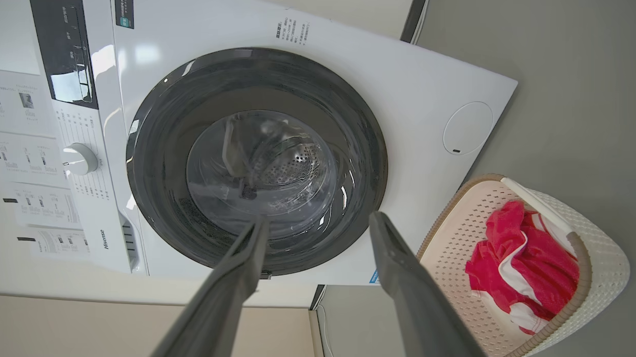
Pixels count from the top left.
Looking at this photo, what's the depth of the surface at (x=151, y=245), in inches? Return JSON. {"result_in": 21.9}
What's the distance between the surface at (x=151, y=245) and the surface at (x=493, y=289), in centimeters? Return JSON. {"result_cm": 71.3}
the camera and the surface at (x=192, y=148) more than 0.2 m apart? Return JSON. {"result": true}
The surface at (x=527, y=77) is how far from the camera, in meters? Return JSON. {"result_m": 0.476}
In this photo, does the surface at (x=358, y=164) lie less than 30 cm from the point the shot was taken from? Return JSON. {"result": false}
